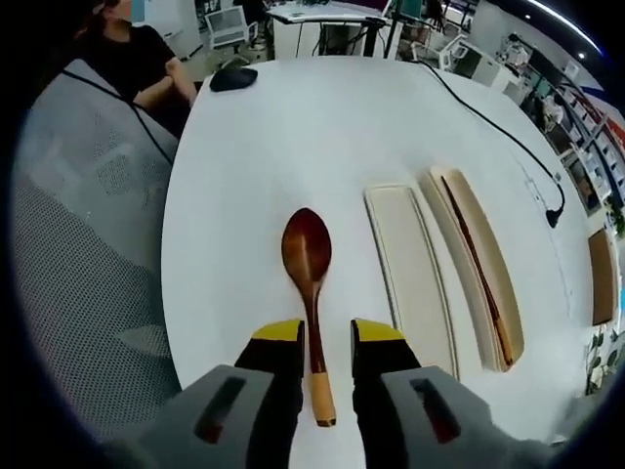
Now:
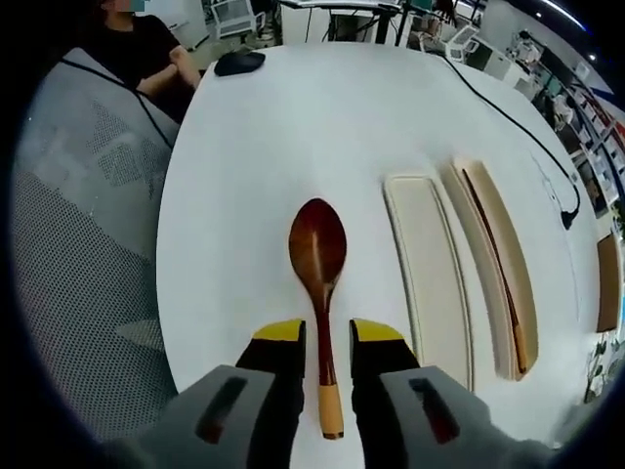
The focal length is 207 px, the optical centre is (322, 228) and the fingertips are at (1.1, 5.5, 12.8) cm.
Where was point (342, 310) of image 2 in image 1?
[329, 307]
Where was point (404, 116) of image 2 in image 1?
[387, 129]
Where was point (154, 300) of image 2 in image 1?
[158, 305]
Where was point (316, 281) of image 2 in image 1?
[306, 281]
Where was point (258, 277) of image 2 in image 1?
[254, 280]
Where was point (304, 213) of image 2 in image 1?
[294, 221]
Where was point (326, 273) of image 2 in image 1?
[314, 273]
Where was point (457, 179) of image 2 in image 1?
[435, 187]
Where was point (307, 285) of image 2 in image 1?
[298, 285]
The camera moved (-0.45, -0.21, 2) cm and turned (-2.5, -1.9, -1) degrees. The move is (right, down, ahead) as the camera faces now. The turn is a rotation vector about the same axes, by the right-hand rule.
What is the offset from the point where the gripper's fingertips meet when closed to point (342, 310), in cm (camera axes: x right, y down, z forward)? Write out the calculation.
In image 1: (329, 307)
Lens distortion: small
Corrected for the turn = (329, 307) rotated by (2.5, 1.9, 1) degrees = (334, 297)
Parallax in y = 297 - 310 = -13 px
Pixels from centre = 297 - 228 = 69 px
Depth = (focal length * move down - pixels from centre * move ahead) / parallax = (207 * (-0.21) - 69 * 2) / (-13) = (-43.47 - 138) / (-13) = -181.47 / (-13) = 14.0 cm
Right of the camera ~ 1.4 cm
Down from the camera ~ 5.9 cm
From the fingertips = (right, down, depth) - fingertips = (1.4, 5.9, 14.0) - (1.1, 5.5, 12.8) = (0.3, 0.4, 1.2) cm
Between the fingers? maybe
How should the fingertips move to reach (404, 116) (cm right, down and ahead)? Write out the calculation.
In image 1: (387, 129)
Lens distortion: too large to triangulate
Depth by eye ~ 21.8 cm
Right of the camera ~ 10.3 cm
Down from the camera ~ -14.0 cm
From the fingertips = (right, down, depth) - fingertips = (10.3, -14.0, 21.8) - (1.1, 5.5, 12.8) = (9.2, -19.5, 9.0) cm
Between the fingers? no
